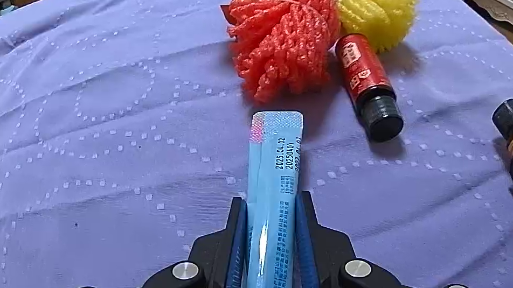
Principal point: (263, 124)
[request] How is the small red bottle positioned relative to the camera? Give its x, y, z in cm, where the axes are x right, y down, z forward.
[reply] 5.3, -1.7, 16.6
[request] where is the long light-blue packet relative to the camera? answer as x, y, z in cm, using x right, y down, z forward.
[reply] 0.2, 0.3, 14.3
